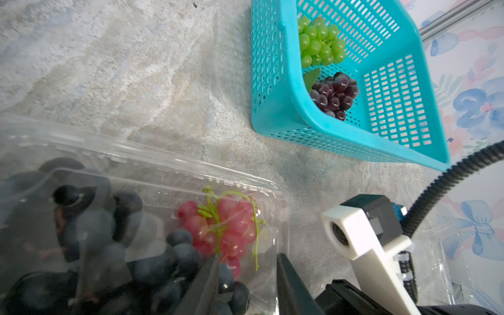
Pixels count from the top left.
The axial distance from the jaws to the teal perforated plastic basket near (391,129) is 260 mm.
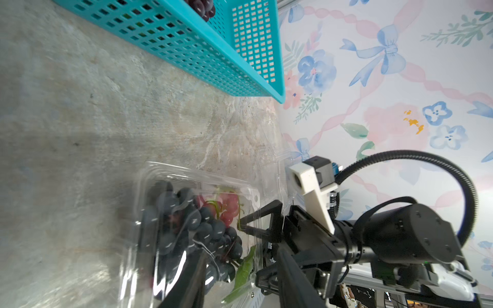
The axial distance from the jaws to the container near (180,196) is 67 mm.
